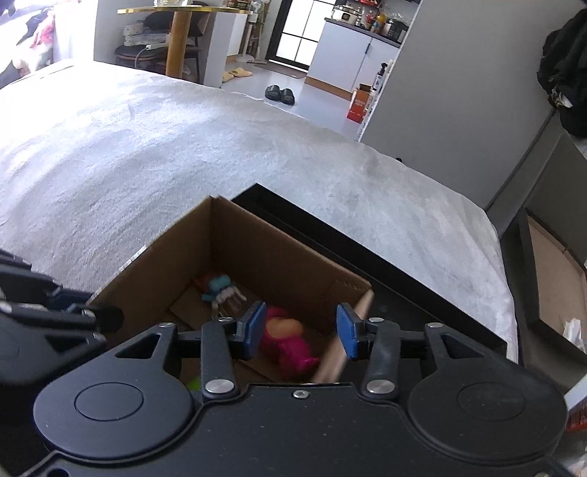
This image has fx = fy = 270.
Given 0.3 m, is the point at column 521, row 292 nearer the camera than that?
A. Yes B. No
B. No

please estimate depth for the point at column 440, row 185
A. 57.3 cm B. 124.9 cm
A. 57.3 cm

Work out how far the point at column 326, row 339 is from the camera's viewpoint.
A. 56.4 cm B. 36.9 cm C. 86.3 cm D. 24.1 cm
D. 24.1 cm

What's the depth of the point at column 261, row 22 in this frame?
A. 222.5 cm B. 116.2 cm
A. 222.5 cm

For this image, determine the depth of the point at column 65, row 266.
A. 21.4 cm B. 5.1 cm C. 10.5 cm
A. 21.4 cm

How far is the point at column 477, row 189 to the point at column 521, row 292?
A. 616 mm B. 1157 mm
B. 1157 mm

